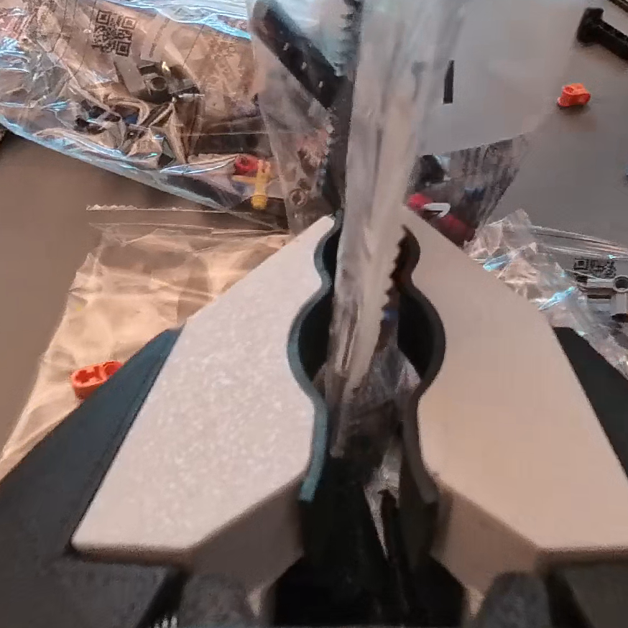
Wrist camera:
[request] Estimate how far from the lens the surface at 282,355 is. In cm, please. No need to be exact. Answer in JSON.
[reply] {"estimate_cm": 9}
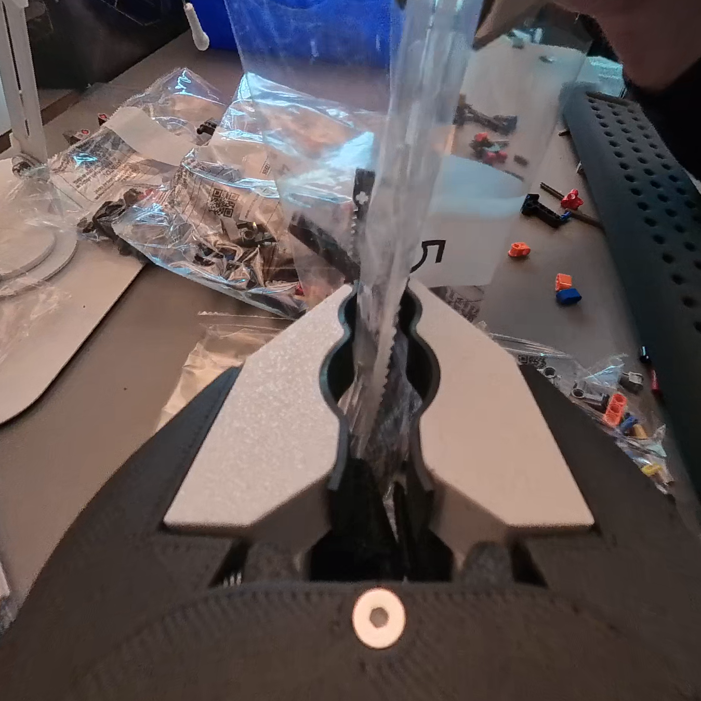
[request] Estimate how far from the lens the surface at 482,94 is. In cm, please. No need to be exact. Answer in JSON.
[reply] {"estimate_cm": 13}
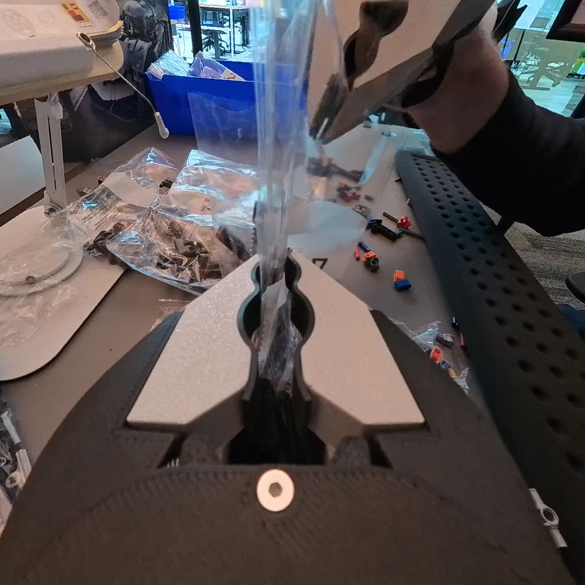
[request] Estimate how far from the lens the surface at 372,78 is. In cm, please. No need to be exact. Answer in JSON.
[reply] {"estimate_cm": 13}
